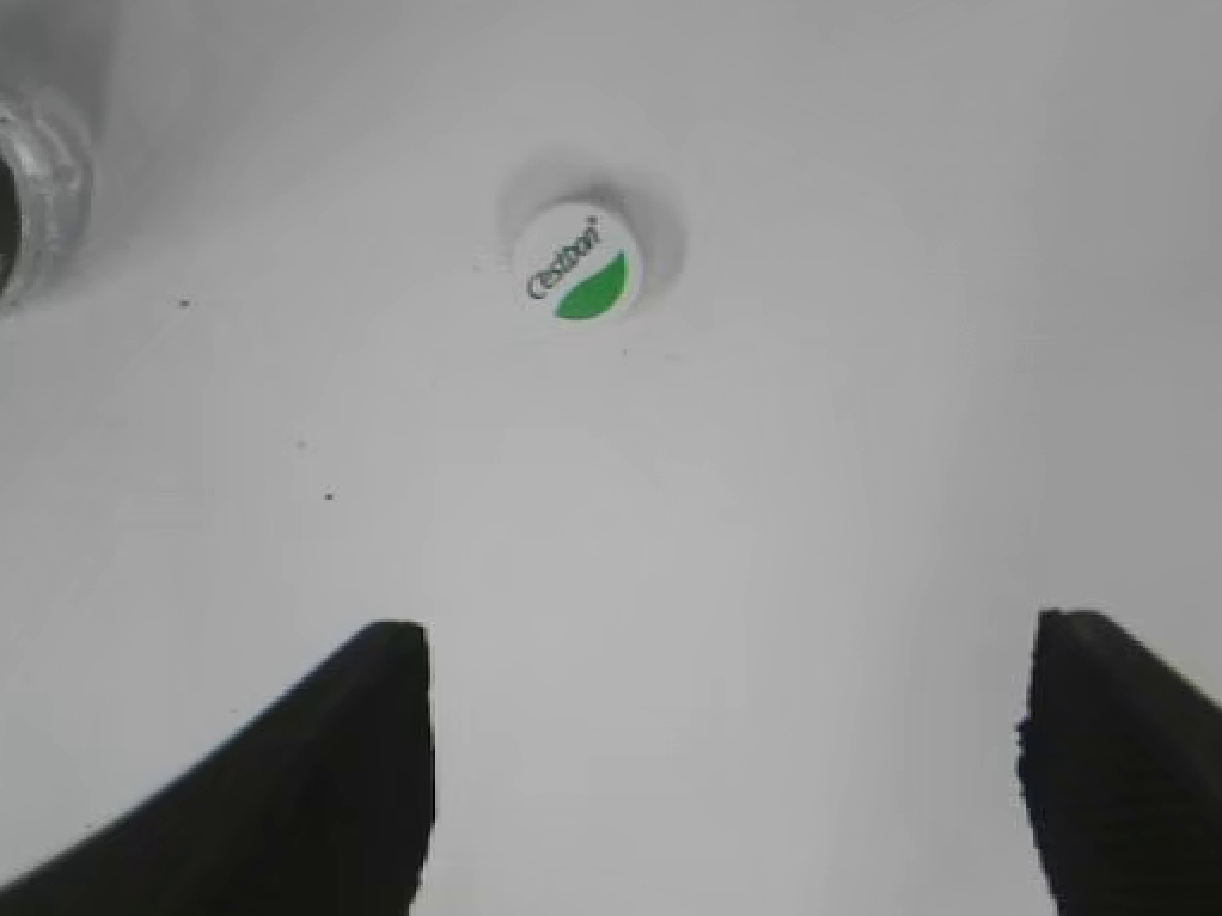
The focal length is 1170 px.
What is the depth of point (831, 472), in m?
0.288
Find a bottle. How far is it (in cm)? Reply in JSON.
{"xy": [32, 132], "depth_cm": 25.3}
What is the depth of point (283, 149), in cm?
26.7
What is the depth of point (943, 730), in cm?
30.7
